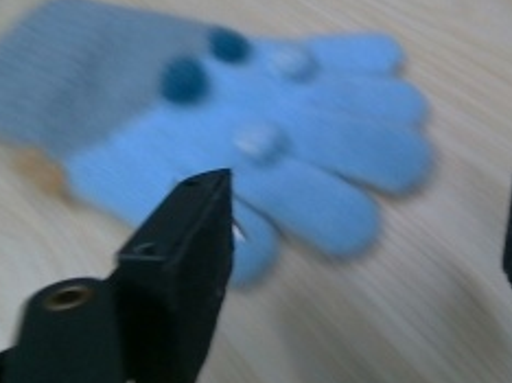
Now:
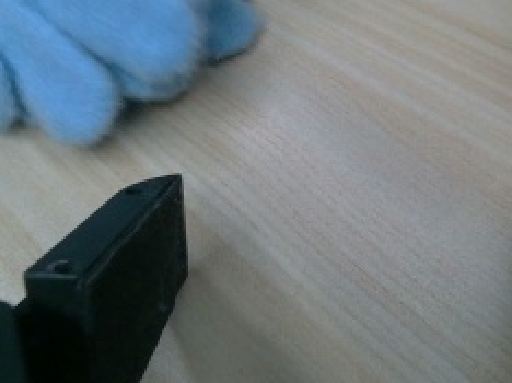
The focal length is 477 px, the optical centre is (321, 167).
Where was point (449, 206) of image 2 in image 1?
out of view
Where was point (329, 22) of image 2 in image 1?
[504, 140]
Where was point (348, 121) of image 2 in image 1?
out of view
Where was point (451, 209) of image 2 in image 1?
out of view
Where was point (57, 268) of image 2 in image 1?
on the gripper
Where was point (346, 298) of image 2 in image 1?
out of view
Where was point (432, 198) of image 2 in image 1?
out of view
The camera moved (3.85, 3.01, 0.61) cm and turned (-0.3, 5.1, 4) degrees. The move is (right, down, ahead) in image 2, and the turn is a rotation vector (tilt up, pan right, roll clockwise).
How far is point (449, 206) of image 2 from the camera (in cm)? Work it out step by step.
In image 1: out of view, so can't triangulate
Estimated depth ~ 11.1 cm
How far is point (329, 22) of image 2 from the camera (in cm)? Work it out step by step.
In image 1: (504, 140)
Lens distortion: small
Corrected for the turn = (504, 140) rotated by (0.3, -5.1, -4) degrees = (455, 127)
Shift in x = 455 - 329 = 126 px
Pixels from centre = 455 - 321 = 134 px
Depth = (focal length * move right - pixels from centre * move ahead) / shift = (477 * 3.85 - 134 * 0.61) / 126 = (1836.45 - 81.74) / 126 = 1754.71 / 126 = 13.9 cm
